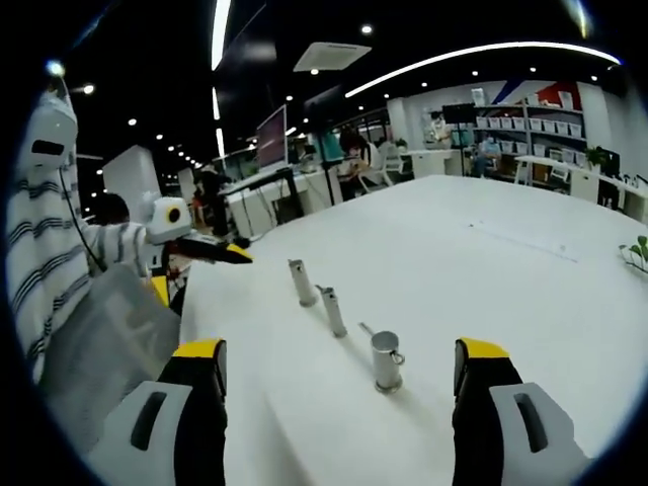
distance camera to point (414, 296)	0.260m.
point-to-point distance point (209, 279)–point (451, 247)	0.503m.
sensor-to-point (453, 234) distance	0.387m.
